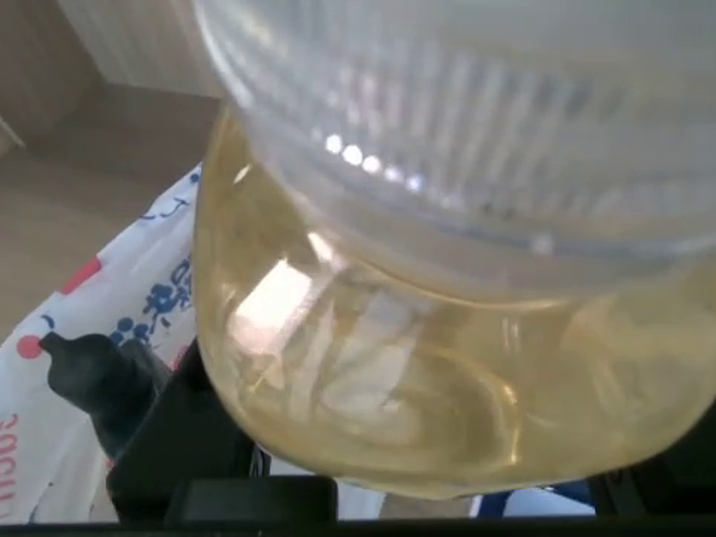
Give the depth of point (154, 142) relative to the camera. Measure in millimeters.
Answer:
Around 616 millimeters
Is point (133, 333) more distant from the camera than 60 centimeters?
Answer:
No
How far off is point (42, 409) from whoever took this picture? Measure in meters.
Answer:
Around 0.240 meters
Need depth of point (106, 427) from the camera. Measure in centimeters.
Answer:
Around 23.5 centimeters
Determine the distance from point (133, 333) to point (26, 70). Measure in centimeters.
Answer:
Around 47.3 centimeters
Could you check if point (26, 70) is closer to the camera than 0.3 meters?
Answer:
No
